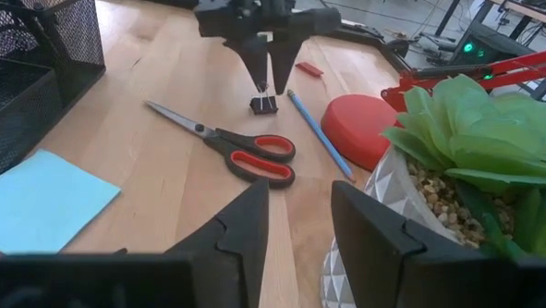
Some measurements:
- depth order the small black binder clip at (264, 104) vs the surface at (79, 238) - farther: The small black binder clip at (264, 104)
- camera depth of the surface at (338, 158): 336 millimeters
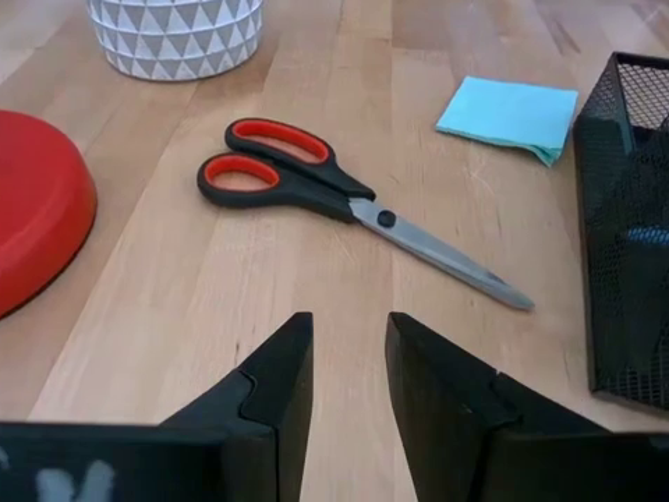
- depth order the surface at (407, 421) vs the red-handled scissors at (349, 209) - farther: The red-handled scissors at (349, 209)
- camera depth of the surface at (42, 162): 215 millimeters
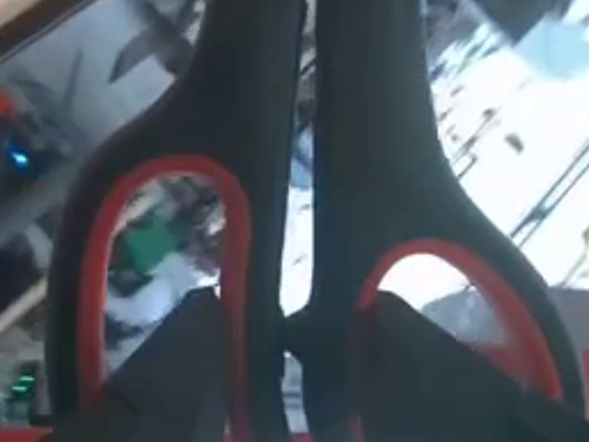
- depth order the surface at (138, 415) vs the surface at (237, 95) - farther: The surface at (237, 95)
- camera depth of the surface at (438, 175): 106 millimeters
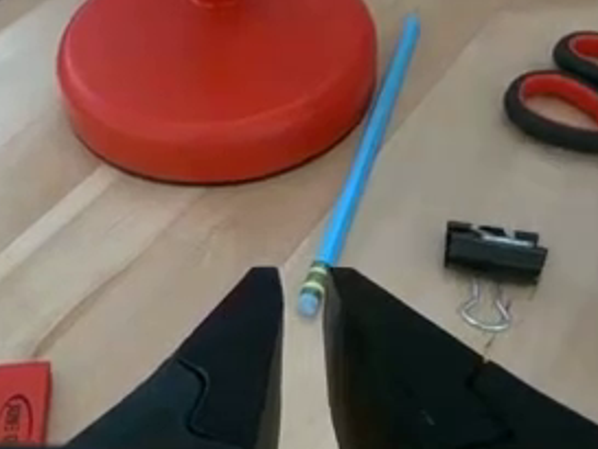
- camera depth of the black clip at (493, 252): 256 millimeters
